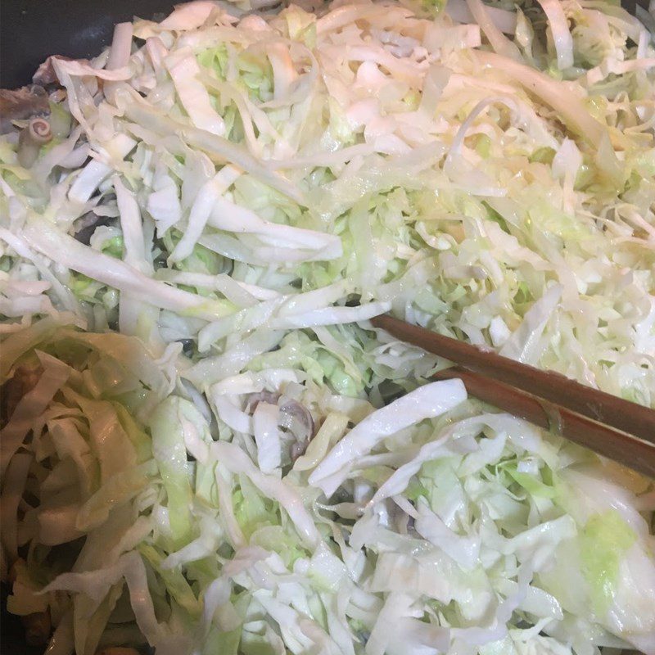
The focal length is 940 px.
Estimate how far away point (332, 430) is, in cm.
26.6
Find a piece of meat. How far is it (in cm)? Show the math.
Location: (288, 419)
Endpoints: (261, 391), (309, 442)
Size in the image = sqrt((309 - 261)^2 + (442 - 391)^2) = 70 px
True size ≈ 2.0 cm
Distance = focal length * true size / size in the image = 940 * 2.0 / 70 = 26.9 cm
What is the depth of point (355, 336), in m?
0.290
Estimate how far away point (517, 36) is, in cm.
33.6
